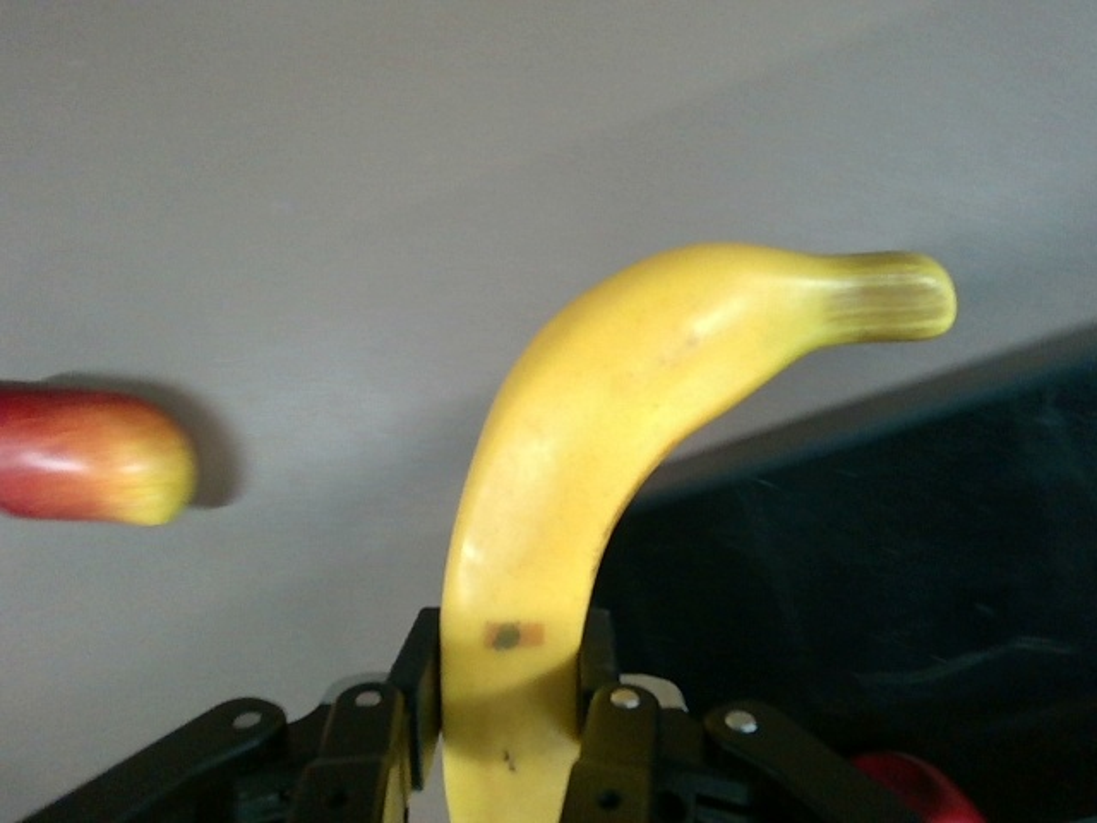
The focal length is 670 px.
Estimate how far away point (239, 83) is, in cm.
32.1
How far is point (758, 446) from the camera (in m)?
0.309
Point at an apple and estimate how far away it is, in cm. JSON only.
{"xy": [86, 455], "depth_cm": 29.2}
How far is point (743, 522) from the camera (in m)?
0.312
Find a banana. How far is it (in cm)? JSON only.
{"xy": [679, 335], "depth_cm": 13.6}
